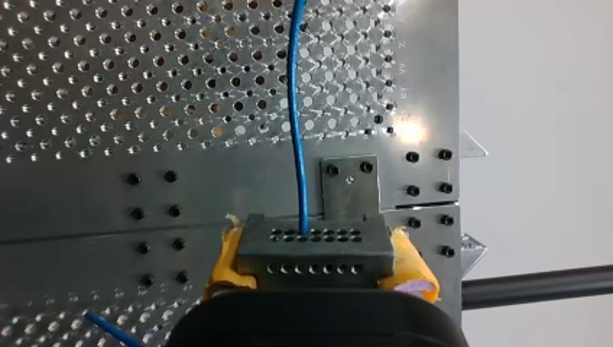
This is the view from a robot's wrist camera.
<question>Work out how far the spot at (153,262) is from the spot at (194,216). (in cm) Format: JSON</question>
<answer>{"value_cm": 5.5}</answer>
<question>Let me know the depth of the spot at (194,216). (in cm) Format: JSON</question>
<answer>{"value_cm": 38.1}</answer>
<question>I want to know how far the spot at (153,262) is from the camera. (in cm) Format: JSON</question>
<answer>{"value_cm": 38.4}</answer>
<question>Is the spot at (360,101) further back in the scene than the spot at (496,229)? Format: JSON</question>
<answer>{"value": false}</answer>
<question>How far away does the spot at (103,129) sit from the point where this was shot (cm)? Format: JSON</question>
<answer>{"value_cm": 36.5}</answer>
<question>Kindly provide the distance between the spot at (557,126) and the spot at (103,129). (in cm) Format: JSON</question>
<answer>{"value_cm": 40.2}</answer>
